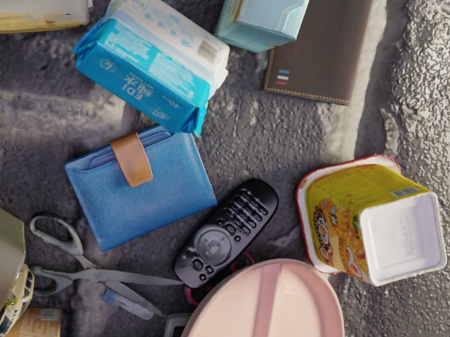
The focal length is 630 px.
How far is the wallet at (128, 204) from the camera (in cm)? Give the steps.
Edge pixels: (80, 208), (201, 158)
Real size across the view ≈ 13.2 cm
Size in pixels = √((201 - 80)² + (208 - 158)²) = 131 px
Distance = focal length × real size / size in pixels = 630 × 13.2 / 131 = 63.5 cm
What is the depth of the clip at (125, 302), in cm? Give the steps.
Edge pixels: (104, 293), (151, 318)
Real size across the view ≈ 5.7 cm
Size in pixels = √((151 - 104)² + (318 - 293)²) = 53 px
Distance = focal length × real size / size in pixels = 630 × 5.7 / 53 = 67.8 cm
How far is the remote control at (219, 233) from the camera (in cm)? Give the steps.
Edge pixels: (268, 184), (183, 282)
Real size across the view ≈ 13.5 cm
Size in pixels = √((268 - 183)² + (282 - 184)²) = 130 px
Distance = focal length × real size / size in pixels = 630 × 13.5 / 130 = 65.4 cm
